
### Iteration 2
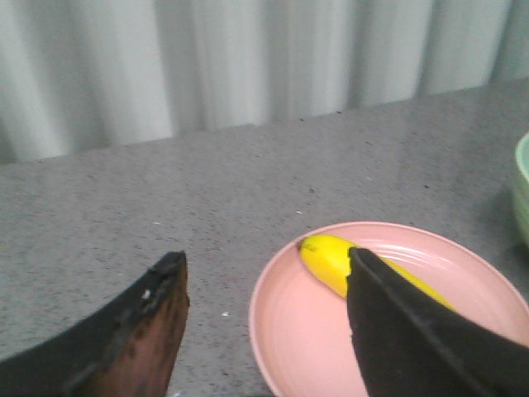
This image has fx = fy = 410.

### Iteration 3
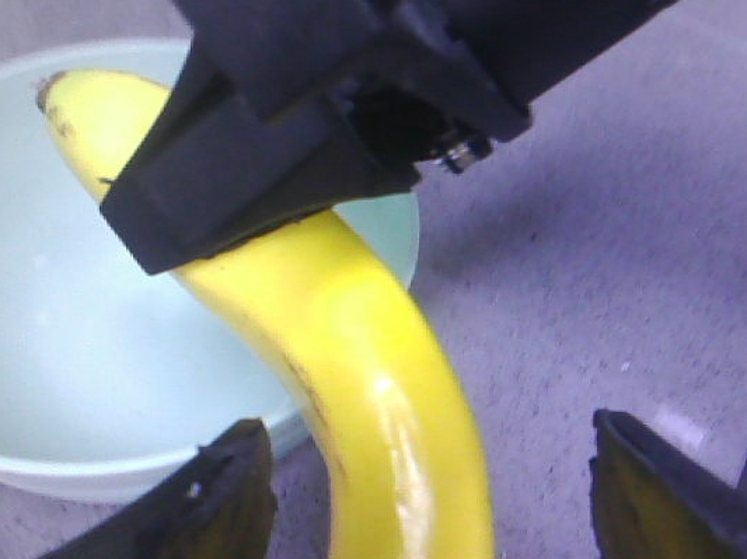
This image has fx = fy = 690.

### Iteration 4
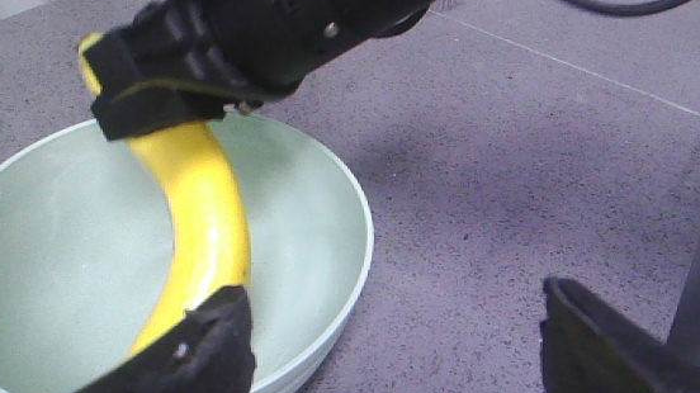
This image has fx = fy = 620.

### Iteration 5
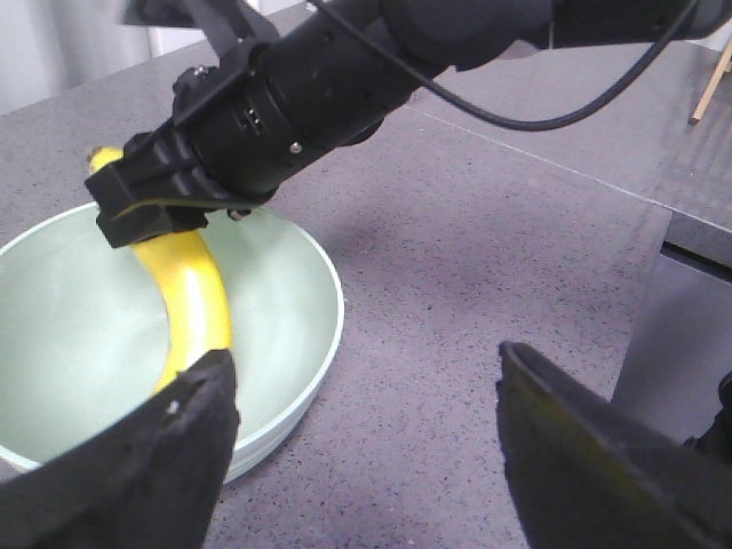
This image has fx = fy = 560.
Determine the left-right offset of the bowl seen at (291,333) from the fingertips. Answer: For the bowl seen at (291,333): 46 mm left.
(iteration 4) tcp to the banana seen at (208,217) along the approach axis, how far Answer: 181 mm along the approach axis.
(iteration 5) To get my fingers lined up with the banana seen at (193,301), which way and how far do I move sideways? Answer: It's 99 mm left.
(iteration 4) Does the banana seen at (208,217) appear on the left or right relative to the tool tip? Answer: Left, as far as I can tell.
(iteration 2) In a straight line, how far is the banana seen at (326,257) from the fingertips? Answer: About 221 mm from the banana seen at (326,257).
